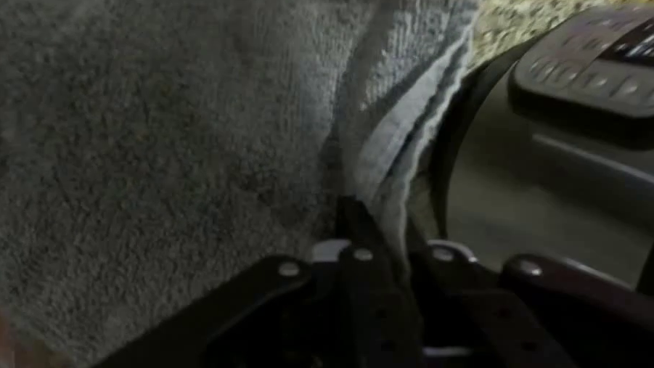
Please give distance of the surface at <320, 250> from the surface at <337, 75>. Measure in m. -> 0.075 meters
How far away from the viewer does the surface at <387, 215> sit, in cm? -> 15.2 centimeters
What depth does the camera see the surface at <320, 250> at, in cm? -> 13.2 centimeters
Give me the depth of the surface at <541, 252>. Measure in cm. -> 33.1 centimeters
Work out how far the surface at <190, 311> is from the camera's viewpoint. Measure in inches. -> 4.1 inches
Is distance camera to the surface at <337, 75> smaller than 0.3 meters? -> Yep
